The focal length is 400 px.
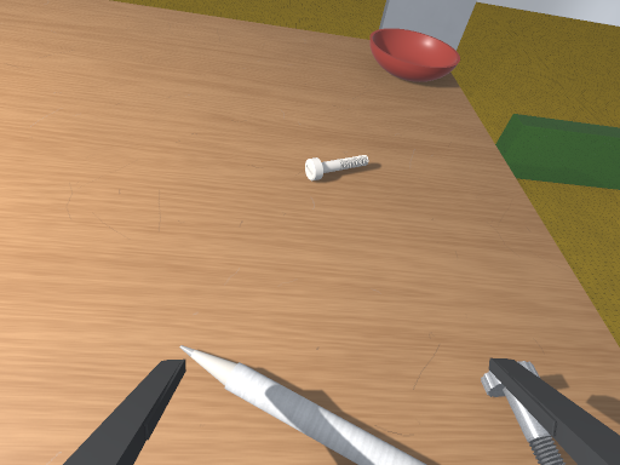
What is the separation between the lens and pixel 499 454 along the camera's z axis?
0.558 feet

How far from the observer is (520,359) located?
204 millimetres

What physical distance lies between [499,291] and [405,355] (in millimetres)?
80

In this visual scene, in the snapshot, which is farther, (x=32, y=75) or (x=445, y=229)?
(x=32, y=75)

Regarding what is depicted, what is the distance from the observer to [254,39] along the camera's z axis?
433mm

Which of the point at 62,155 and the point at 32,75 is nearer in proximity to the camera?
the point at 62,155

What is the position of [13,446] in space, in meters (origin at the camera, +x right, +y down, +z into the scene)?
(-0.109, 0.078, 0.146)

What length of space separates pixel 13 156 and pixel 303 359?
0.728 feet

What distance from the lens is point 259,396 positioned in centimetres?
16.1

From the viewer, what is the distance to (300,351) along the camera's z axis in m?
0.189

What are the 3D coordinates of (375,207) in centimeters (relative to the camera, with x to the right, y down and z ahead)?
(4.5, -1.7, 27.0)

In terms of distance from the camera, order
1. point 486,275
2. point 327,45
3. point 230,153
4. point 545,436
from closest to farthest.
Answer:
1. point 545,436
2. point 486,275
3. point 230,153
4. point 327,45

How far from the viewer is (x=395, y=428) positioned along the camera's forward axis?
0.561 feet

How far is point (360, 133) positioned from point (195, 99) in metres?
0.140

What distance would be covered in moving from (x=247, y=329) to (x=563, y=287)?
0.195 m

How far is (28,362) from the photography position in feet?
0.546

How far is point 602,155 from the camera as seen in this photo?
191.1 cm

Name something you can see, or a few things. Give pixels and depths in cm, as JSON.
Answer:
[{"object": "marker", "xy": [302, 413], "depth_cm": 15.8}, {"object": "bowl", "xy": [412, 52], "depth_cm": 45.3}, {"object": "bolt", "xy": [526, 420], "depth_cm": 16.7}]
